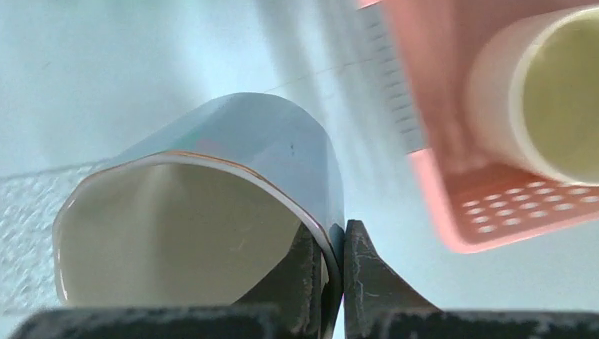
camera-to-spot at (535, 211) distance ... 0.24m
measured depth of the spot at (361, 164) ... 0.32m
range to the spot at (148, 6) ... 0.33m
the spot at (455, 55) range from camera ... 0.29m
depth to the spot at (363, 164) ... 0.32m
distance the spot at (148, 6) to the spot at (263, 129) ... 0.23m
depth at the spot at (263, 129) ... 0.15m
